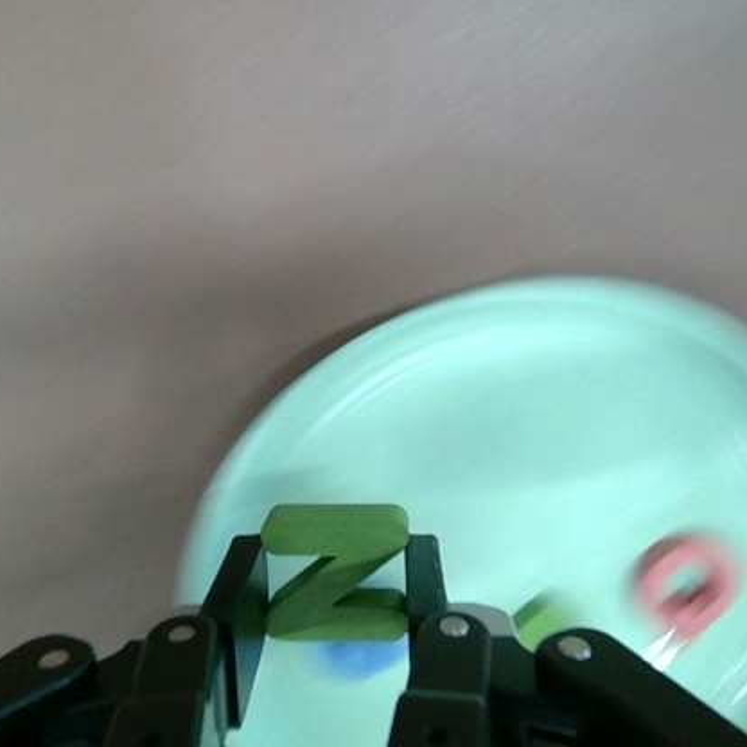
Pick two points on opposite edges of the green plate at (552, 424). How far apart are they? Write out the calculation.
Physical span ≈ 10.9 cm
Edges: (520, 608), (601, 280)
Span in pixels = √((601 - 520)² + (608 - 280)²) = 338 px
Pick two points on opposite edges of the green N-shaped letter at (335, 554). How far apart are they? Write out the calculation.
Physical span ≈ 2.9 cm
Edges: (335, 505), (335, 640)
Span in pixels = 640 - 505 = 135 px
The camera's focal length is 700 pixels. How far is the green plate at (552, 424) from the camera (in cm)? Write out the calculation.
Distance = focal length · physical span / span in pixels = 700 · 10.9 / 338 = 22.6 cm
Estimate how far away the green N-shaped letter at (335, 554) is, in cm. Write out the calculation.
Distance = focal length · physical span / span in pixels = 700 · 2.9 / 135 = 15.0 cm
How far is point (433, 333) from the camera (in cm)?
19.7
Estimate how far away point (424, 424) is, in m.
0.210
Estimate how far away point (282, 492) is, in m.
0.211
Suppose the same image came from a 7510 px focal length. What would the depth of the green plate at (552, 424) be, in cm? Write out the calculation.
Distance = focal length · physical span / span in pixels = 7510 · 10.9 / 338 = 242.2 cm
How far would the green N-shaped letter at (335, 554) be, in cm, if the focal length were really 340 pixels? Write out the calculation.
Distance = focal length · physical span / span in pixels = 340 · 2.9 / 135 = 7.3 cm
